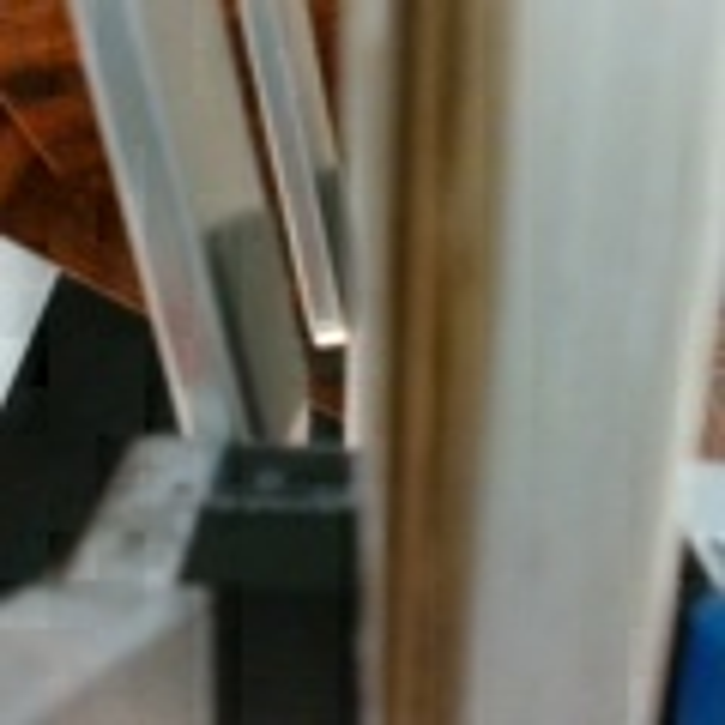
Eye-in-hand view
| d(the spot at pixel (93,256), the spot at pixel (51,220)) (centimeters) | 2.1 |
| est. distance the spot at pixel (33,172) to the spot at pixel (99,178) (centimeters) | 2.4 |
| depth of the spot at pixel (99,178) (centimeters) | 35.9 |
